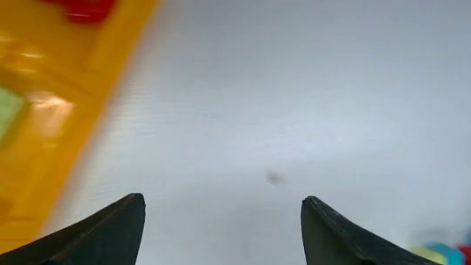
the orange-yellow tray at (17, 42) along-axis offset from fingertips = 11.3 centimetres.
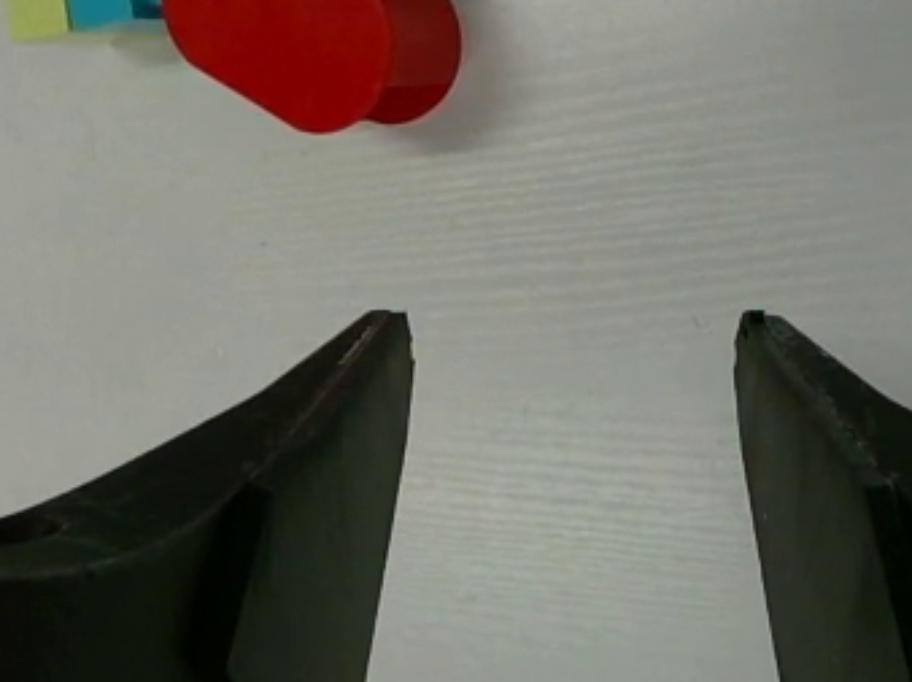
the yellow-green brick along-axis offset from fingertips = 11.7 centimetres.
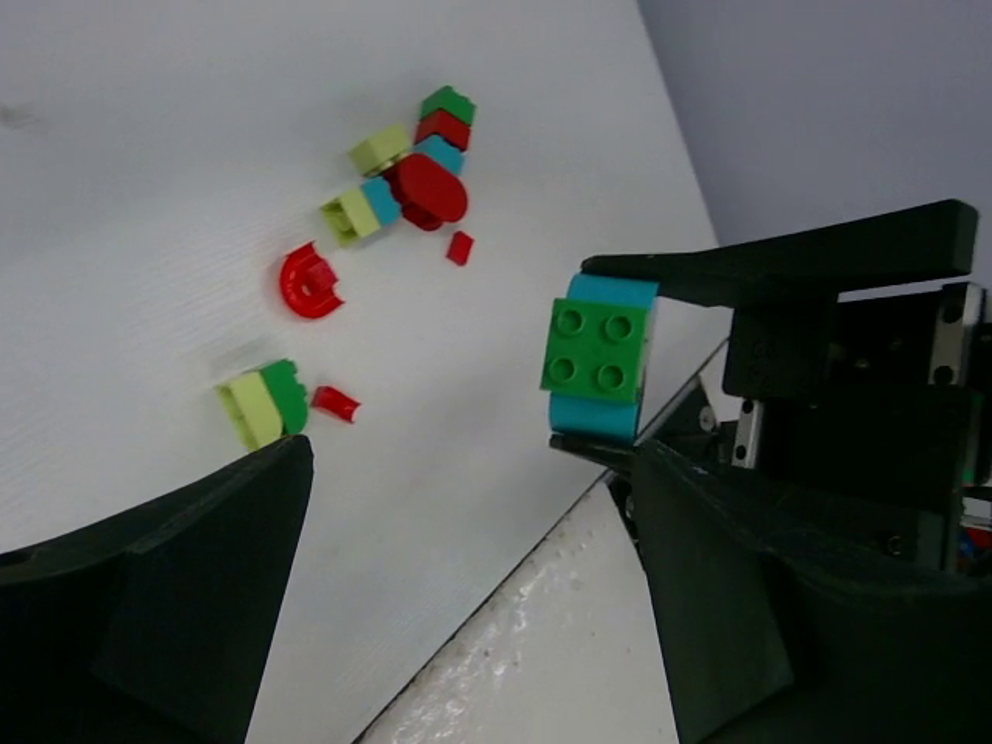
the green brick at (594, 360) along-axis offset from fingertips = 4.8 centimetres.
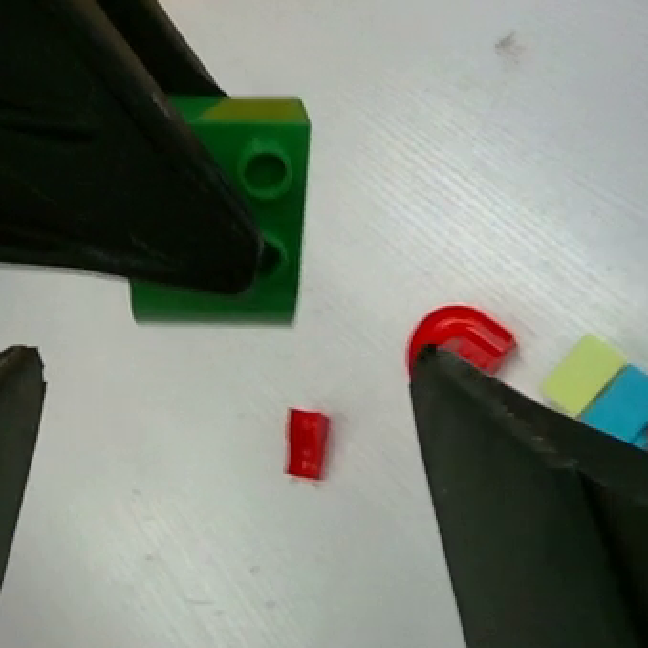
the dark green brick along-axis offset from fingertips = 1.4 centimetres.
